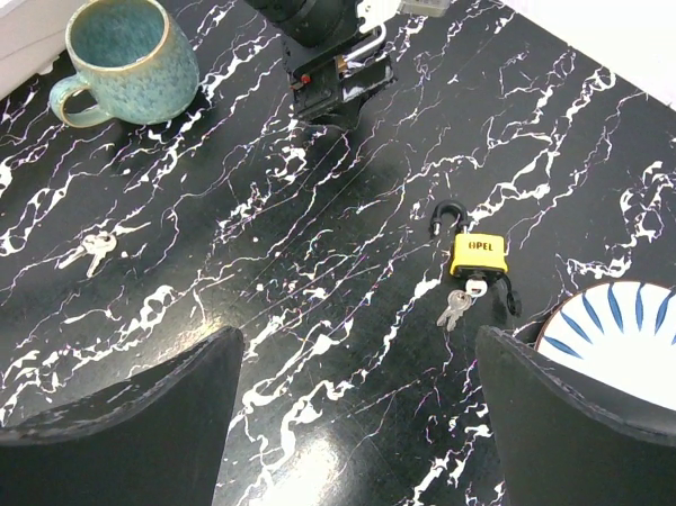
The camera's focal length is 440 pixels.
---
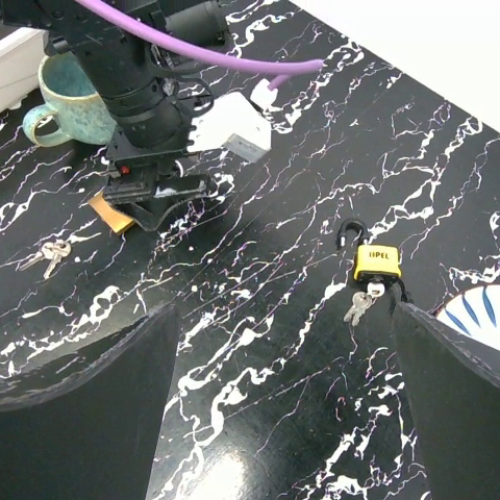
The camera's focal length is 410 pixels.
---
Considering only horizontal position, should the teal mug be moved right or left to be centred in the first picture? Right
